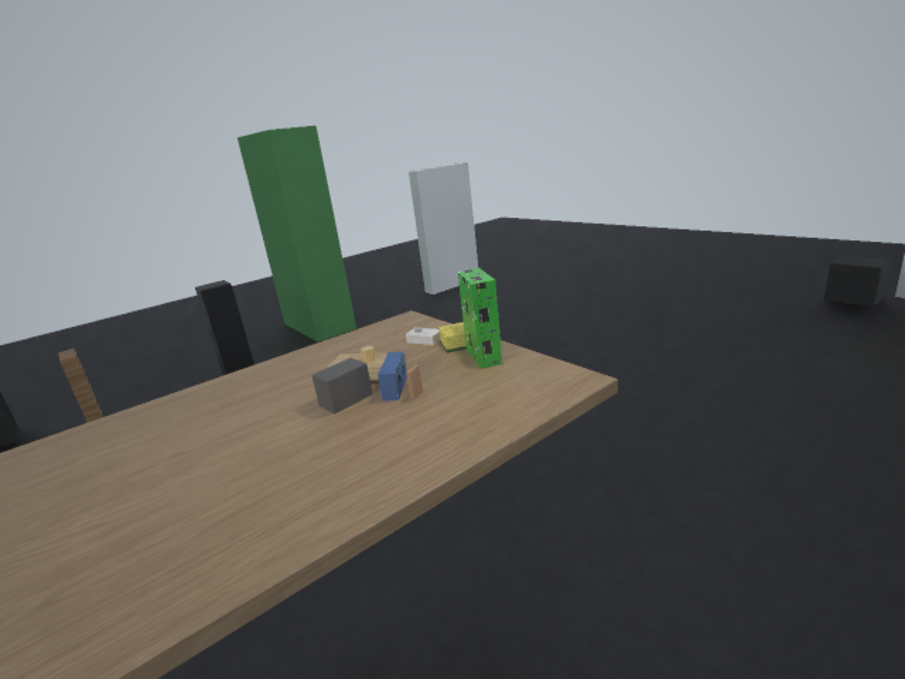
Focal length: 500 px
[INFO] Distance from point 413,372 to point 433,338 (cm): 24.3 cm
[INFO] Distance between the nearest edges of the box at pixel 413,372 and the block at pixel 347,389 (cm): 8.1 cm
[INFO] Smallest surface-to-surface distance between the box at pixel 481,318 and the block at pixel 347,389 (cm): 21.2 cm
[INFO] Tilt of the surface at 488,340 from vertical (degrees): 0 deg
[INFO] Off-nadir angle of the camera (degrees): 68 deg
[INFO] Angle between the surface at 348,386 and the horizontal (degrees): 90 deg
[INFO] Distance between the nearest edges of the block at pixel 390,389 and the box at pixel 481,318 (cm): 13.9 cm
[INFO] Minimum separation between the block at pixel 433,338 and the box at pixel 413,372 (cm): 21.6 cm
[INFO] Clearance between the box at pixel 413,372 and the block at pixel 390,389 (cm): 2.1 cm
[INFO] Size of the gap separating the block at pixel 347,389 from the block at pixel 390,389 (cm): 2.4 cm
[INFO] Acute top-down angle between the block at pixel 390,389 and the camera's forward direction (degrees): 7 deg
